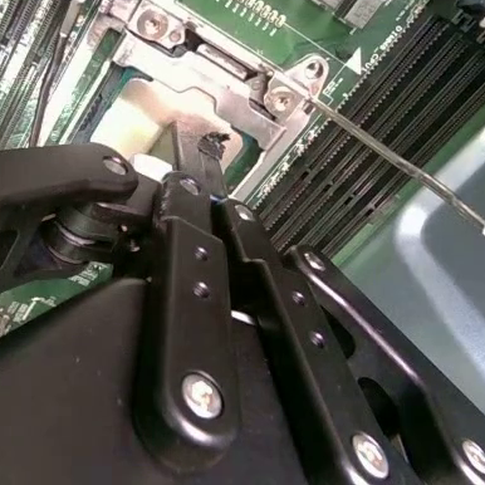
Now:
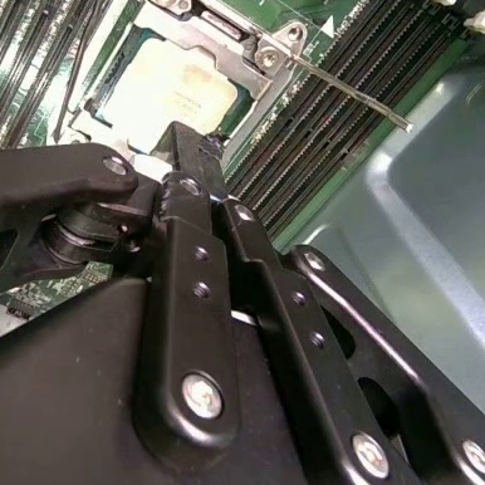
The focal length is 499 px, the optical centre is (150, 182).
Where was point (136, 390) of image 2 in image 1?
on the gripper
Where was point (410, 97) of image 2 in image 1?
[450, 144]
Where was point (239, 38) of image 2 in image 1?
[244, 77]
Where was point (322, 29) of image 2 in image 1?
[347, 64]
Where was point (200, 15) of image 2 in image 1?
[196, 50]
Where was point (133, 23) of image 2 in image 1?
[112, 59]
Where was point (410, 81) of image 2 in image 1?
[453, 126]
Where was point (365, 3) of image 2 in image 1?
[400, 32]
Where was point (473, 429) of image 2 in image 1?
on the gripper
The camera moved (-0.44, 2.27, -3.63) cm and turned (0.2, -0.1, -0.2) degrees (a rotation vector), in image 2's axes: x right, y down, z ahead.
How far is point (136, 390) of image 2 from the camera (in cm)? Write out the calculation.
In image 1: it moves with the camera, so can't triangulate
Depth by eye ≈ 6.6 cm
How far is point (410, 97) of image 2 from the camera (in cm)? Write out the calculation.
In image 1: (450, 144)
Lens distortion: small
Without the rotation = (450, 144) rotated by (-0.2, 0.1, 0.2) degrees = (451, 147)
Disparity in y = 147 − 97 = 50 px
Pixels from centre = 147 − 182 = -35 px
Depth = (focal length × move down − pixels from centre × move ahead) / disparity = (499 × 2.27 − (-35) × (-3.63)) / 50 = (1132.73 − 127.05) / 50 = 1005.68 / 50 = 20.1 cm
